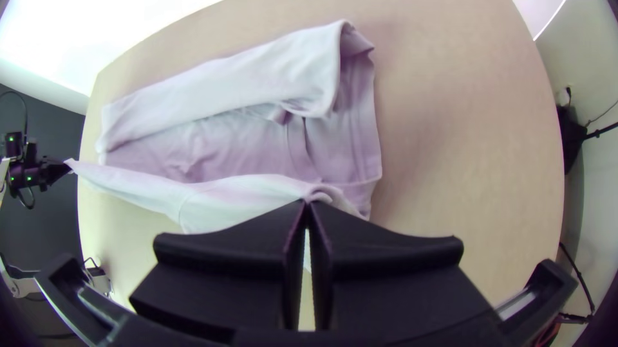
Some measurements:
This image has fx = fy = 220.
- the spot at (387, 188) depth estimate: 21.1 centimeters
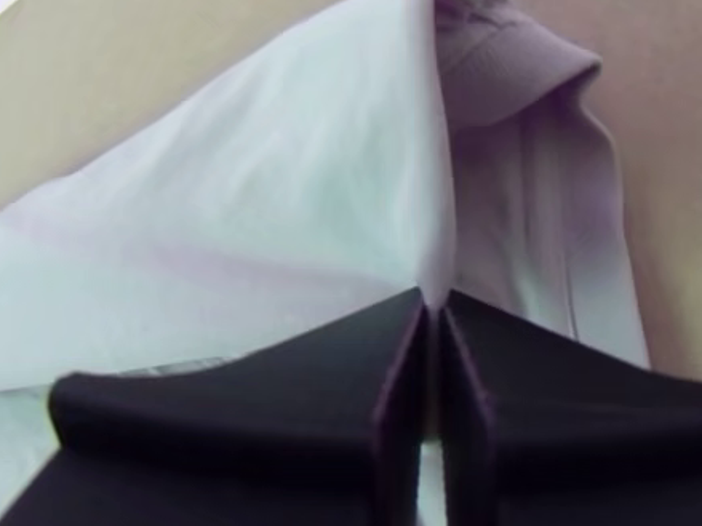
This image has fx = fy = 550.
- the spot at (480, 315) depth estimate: 8.5 centimeters
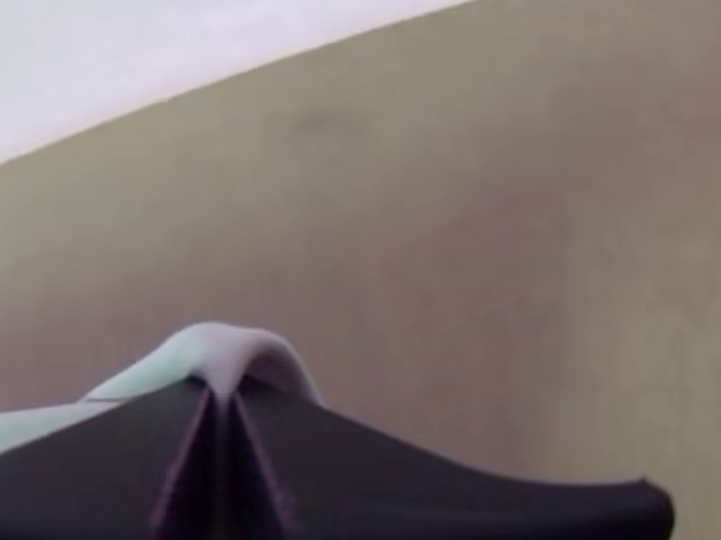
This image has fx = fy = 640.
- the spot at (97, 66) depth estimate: 26.1 centimeters
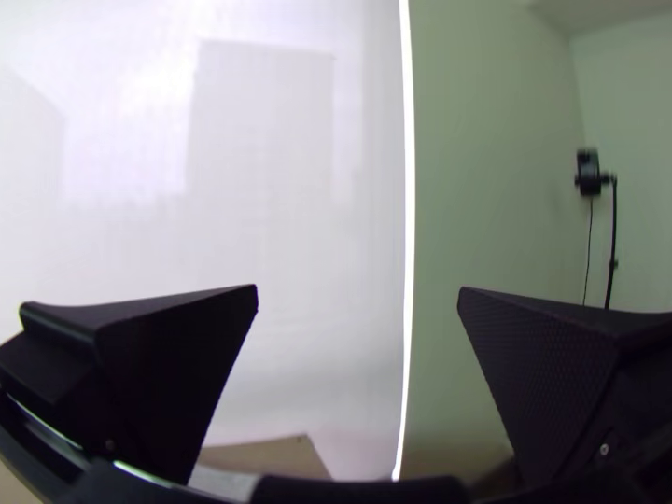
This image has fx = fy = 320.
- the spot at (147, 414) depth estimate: 5.5 centimeters
